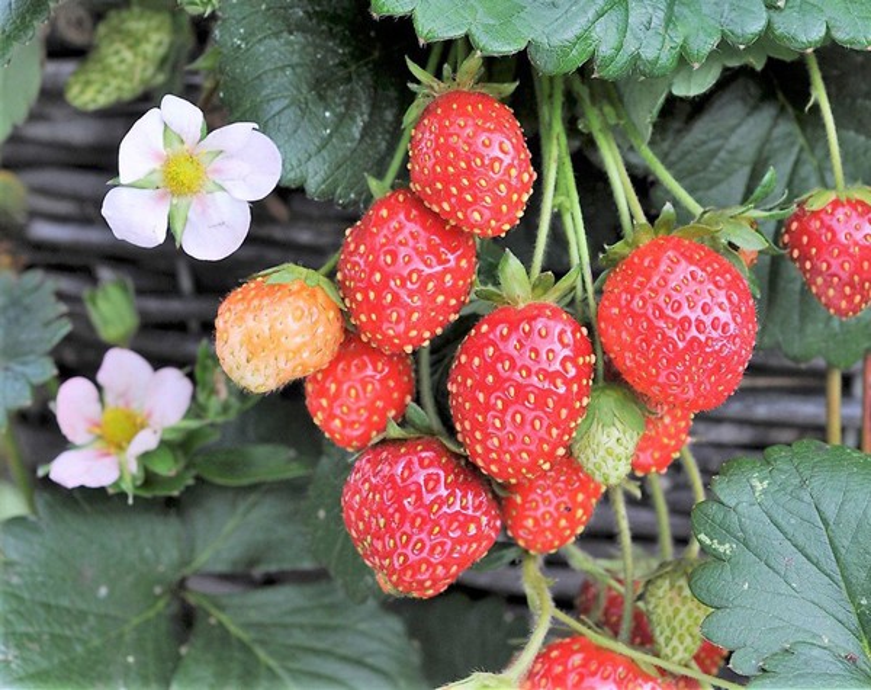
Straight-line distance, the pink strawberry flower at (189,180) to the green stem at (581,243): seventy-five millimetres.
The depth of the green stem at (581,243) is three hundred twenty-five millimetres.
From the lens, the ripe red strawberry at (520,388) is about three hundred twelve millimetres away.
